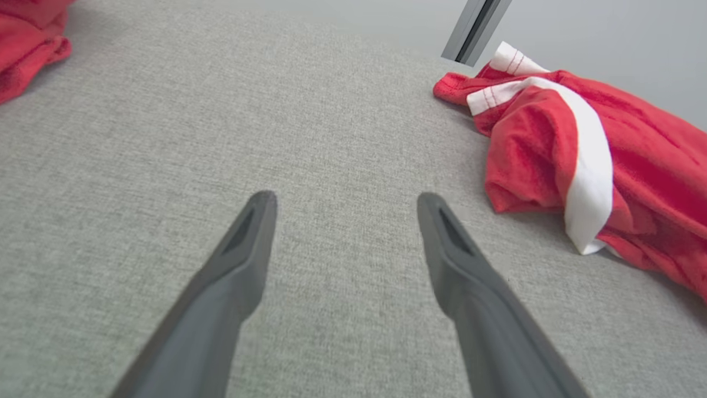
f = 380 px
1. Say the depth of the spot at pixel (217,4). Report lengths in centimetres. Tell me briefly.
Roughly 30.7 cm.
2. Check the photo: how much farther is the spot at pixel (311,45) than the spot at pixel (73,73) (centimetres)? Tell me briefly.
Roughly 10.0 cm farther from the camera.
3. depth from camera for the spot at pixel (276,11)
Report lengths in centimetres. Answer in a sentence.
The depth is 32.9 cm.
